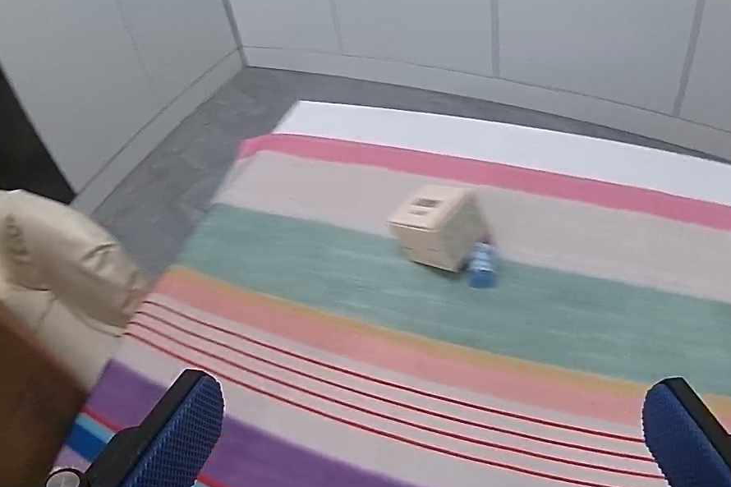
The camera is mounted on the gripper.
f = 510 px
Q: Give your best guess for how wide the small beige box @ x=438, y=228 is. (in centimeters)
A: 6.3
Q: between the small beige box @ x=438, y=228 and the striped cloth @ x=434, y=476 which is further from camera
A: small beige box
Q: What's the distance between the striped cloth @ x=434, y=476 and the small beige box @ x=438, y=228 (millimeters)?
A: 173
